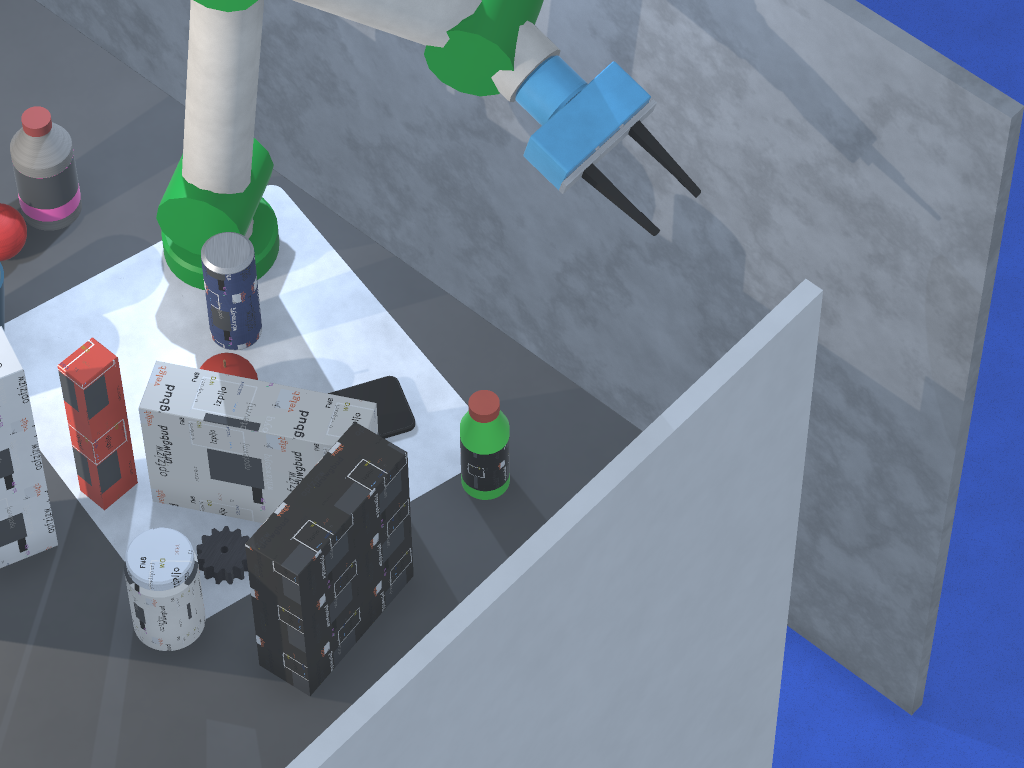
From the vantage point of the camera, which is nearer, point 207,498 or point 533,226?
point 207,498

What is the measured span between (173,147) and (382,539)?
638 mm

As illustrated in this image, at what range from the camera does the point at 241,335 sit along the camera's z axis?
3.575 m

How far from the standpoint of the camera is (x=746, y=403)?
10.392 ft

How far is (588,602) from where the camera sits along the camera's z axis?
3.138 metres

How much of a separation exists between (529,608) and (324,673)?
384 mm

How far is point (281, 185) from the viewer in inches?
146.72

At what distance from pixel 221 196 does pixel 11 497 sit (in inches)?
15.49

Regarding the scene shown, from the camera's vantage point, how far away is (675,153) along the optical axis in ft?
12.262

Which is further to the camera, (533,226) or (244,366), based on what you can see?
(533,226)

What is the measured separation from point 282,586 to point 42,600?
31.7 cm

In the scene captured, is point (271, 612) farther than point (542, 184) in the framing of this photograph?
No

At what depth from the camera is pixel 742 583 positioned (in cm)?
343.1

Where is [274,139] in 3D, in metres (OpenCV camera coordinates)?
(-0.293, -0.301, 4.364)

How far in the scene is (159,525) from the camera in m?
3.473

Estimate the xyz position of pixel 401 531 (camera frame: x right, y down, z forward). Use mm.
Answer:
(-105, 140, 3351)

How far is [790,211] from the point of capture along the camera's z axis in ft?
11.985
